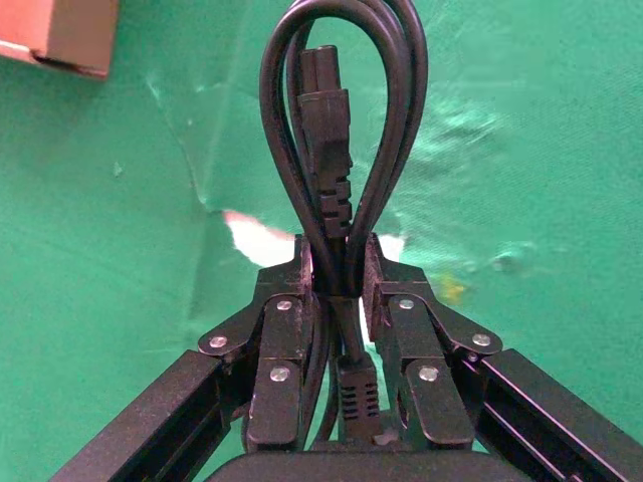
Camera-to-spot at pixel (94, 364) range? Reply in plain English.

Somewhere near 308 millimetres.

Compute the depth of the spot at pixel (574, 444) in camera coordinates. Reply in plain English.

Roughly 80 millimetres from the viewpoint.

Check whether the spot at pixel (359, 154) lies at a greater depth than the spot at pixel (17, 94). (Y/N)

N

